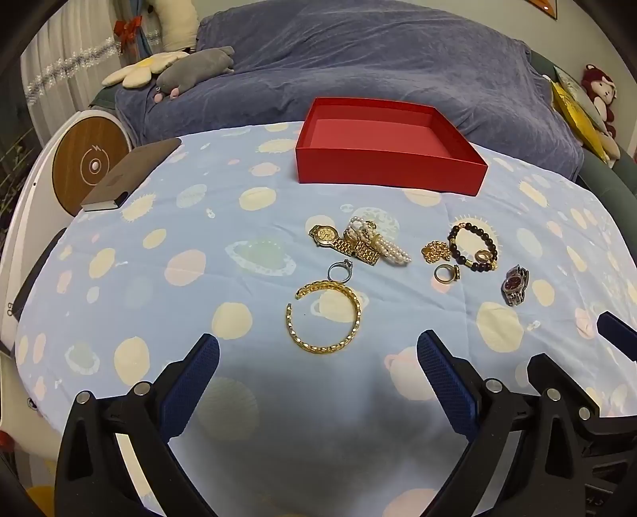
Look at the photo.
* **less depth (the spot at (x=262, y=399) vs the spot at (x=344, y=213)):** The spot at (x=262, y=399)
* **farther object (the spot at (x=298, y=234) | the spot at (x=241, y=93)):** The spot at (x=241, y=93)
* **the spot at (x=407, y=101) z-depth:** 670 mm
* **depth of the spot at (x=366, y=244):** 225 mm
